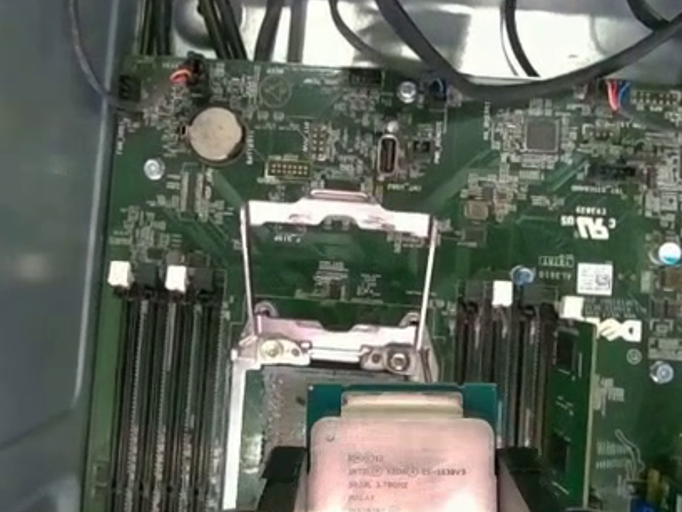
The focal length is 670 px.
Input: Between the small flat square silver-tan cpu at (398, 492) and point (457, 245), how much farther out is the latter? Tell me briefly.
Output: 9.2 centimeters behind.
Input: Between point (0, 343) and point (507, 67), how much farther out is the latter? Tell me briefly.
Output: 6.5 centimeters behind.
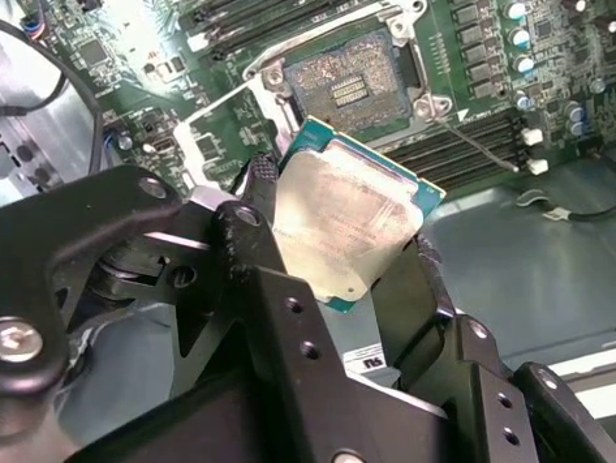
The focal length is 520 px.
Input: Between the cpu at (344, 211) and point (551, 183), how much farther out is the latter? Tell me briefly.
Output: 16.7 centimeters behind.
Input: Between point (423, 241) and point (486, 322), how much farther out is the latter? Tell me briefly.
Output: 10.1 centimeters behind.
